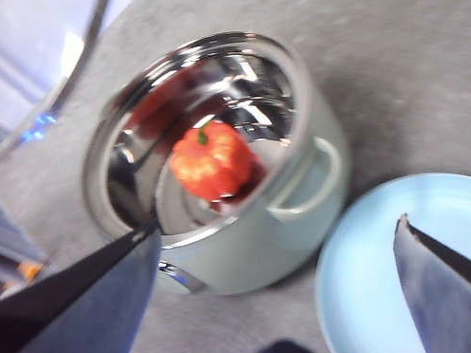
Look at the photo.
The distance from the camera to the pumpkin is 0.40 meters.
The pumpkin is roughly 0.08 meters across.
